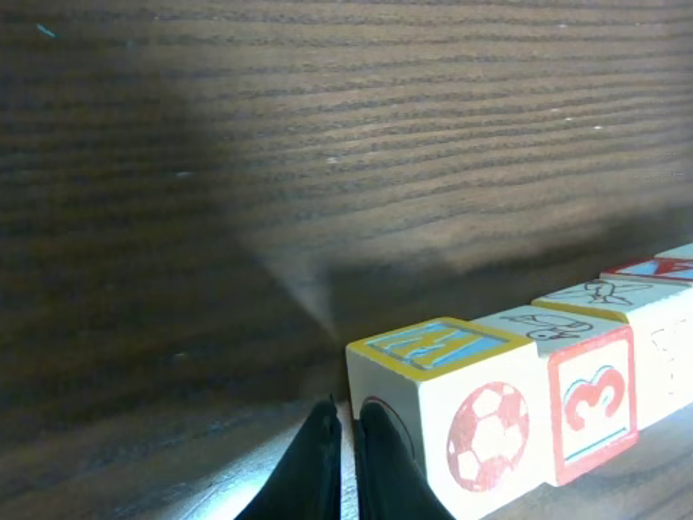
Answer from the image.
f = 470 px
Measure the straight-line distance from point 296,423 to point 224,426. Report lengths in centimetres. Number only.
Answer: 1.6
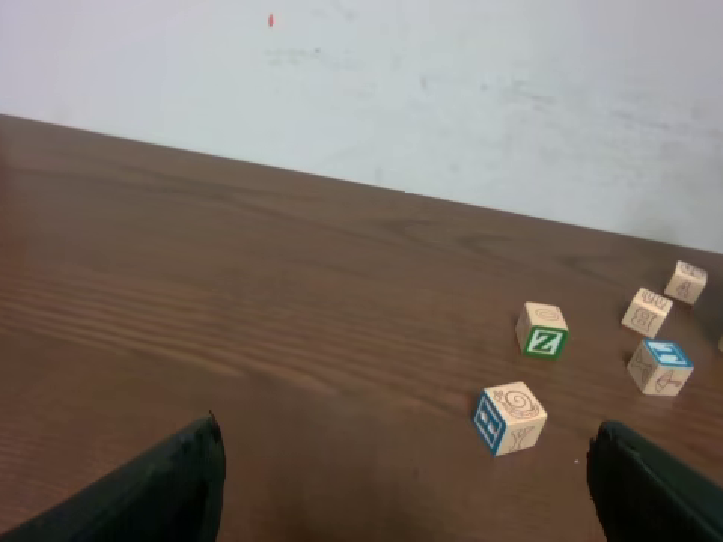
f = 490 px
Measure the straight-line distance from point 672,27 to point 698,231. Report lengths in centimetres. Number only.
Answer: 24.2
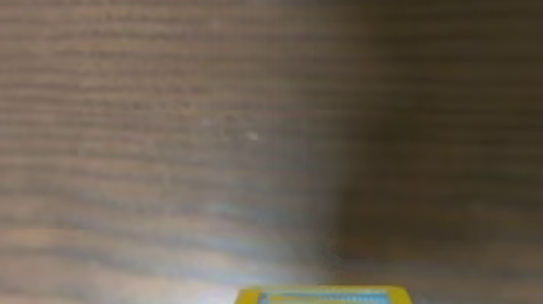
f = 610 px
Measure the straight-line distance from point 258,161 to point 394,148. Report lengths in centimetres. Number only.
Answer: 3.5
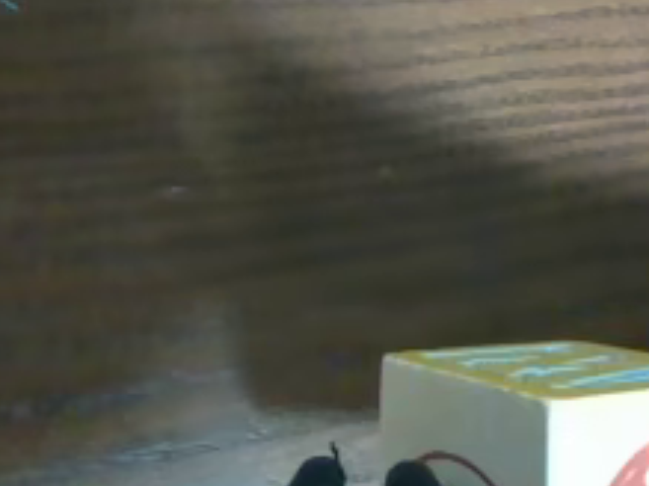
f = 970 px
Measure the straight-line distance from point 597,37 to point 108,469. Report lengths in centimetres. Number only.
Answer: 9.9
